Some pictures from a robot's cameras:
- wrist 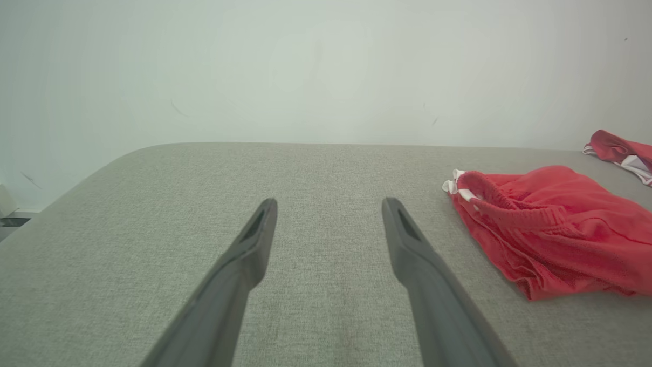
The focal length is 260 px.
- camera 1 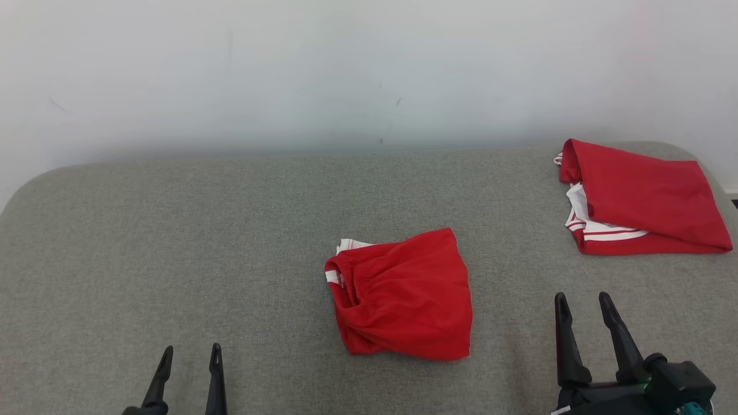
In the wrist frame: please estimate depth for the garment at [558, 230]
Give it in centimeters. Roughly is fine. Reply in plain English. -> That's 17 cm.
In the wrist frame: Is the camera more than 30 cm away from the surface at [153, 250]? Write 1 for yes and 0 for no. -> 0
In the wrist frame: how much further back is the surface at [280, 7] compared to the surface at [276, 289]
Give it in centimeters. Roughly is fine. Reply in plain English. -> 32 cm behind.
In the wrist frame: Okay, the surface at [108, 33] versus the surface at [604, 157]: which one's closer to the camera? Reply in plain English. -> The closer one is the surface at [604, 157].
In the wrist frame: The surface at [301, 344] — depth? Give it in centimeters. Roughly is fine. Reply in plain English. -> Looks like 17 cm.
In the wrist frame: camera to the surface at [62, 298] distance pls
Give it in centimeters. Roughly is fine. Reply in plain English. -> I'd say 19 cm.
